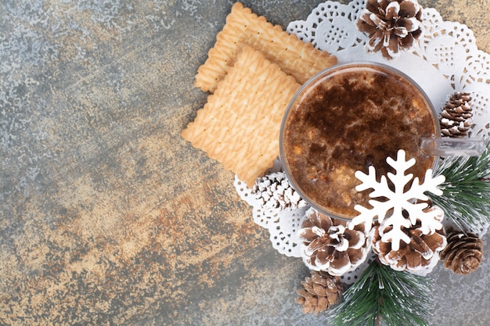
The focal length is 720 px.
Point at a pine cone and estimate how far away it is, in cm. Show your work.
Location: (410, 250)
Endpoints: (373, 250), (444, 246)
Size in pixels = √((444 − 373)² + (250 − 246)²) = 71 px
Real size ≈ 4.0 cm
Depth = focal length × real size / size in pixels = 720 × 4.0 / 71 = 40.6 cm
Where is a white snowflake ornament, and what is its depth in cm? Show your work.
Location: (398, 201)
Endpoints: (369, 167), (427, 233)
Size in pixels = √((427 − 369)² + (233 − 167)²) = 88 px
Real size ≈ 4.6 cm
Depth = focal length × real size / size in pixels = 720 × 4.6 / 88 = 37.6 cm
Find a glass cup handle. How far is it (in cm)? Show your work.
Location: (452, 147)
Endpoints: (420, 146), (484, 147)
Size in pixels = √((484 − 420)² + (147 − 146)²) = 64 px
Real size ≈ 3.4 cm
Depth = focal length × real size / size in pixels = 720 × 3.4 / 64 = 38.2 cm
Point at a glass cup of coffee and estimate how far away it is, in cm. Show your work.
Location: (355, 133)
Endpoints: (285, 170), (426, 95)
Size in pixels = √((426 − 285)² + (170 − 95)²) = 160 px
Real size ≈ 8.9 cm
Depth = focal length × real size / size in pixels = 720 × 8.9 / 160 = 40.0 cm
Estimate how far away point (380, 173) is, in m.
0.395
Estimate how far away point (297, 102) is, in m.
0.406
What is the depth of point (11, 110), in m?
0.451
